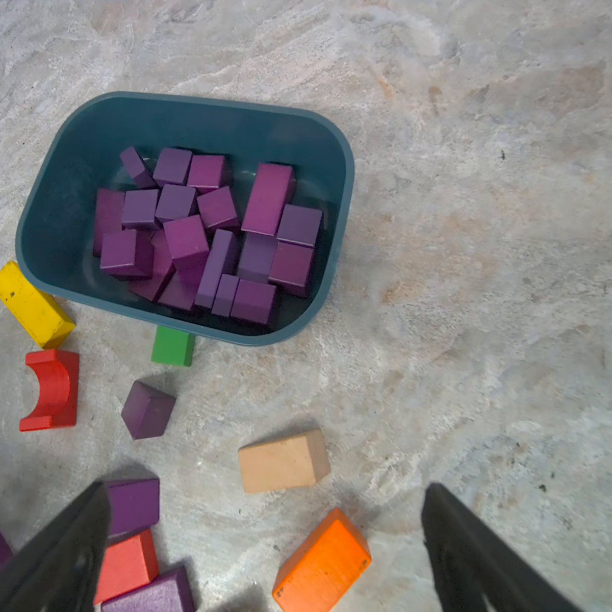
**Question:** Relative to the gripper, is the storage bin at x=60, y=212 on the left?
**Answer:** Yes.

**Question:** How far does the TCP still need to travel forward to reach the level of the storage bin at x=60, y=212? Report lengths in inches. A rough figure will do. Tell me briefly.
**Answer:** About 9 inches.

**Question:** In the tool frame, what's the up-or-down component of the offset to the storage bin at x=60, y=212 from the tool axis? Report lengths in inches. A rough figure will do. Tell me briefly.
**Answer:** You need 1 inch up.

